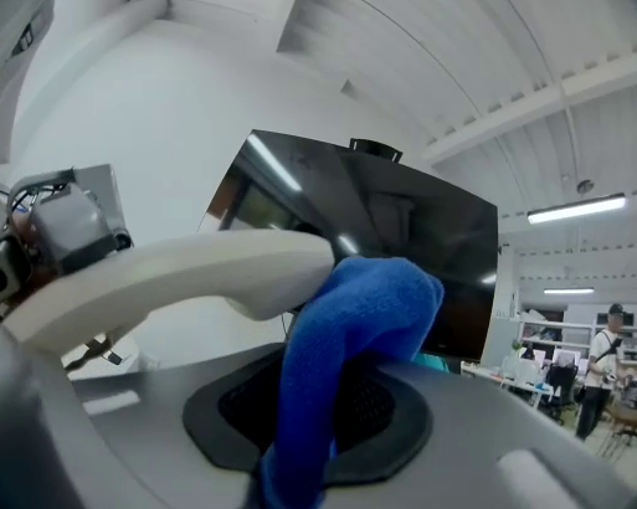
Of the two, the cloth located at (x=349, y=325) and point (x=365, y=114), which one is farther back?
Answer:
Point (x=365, y=114).
